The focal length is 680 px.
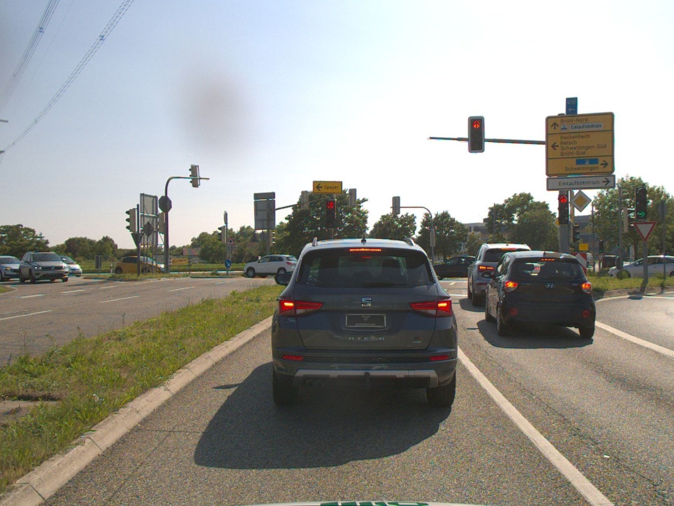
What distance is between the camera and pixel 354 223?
7153 centimetres

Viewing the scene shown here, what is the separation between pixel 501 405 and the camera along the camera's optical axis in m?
6.69

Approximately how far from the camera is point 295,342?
6.08 m

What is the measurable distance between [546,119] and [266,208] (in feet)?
102

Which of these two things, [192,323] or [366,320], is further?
[192,323]

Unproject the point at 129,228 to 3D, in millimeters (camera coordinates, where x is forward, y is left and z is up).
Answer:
(34735, 10575, 1205)

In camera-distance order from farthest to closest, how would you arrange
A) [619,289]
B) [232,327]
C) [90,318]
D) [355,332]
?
[619,289] > [90,318] > [232,327] > [355,332]

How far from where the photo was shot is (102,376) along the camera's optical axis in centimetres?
695

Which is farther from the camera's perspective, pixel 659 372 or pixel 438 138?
pixel 438 138

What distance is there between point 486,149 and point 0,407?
80.0 feet

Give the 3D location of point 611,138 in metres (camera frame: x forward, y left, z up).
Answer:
(25.76, -10.41, 4.14)

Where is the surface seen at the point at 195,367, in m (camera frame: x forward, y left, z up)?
(8.26, 1.71, -1.32)

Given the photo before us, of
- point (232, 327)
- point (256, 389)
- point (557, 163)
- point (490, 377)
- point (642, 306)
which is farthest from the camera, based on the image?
point (557, 163)

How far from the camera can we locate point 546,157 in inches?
1049

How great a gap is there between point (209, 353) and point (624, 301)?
571 inches

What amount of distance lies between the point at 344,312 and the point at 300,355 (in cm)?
63

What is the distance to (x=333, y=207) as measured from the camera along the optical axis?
69.7 meters

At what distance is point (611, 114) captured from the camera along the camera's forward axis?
2580cm

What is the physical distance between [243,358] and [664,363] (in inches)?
227

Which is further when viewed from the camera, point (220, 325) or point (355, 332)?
point (220, 325)

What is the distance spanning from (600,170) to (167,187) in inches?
933

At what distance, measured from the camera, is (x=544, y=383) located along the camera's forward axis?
25.6ft

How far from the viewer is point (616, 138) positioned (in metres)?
25.6
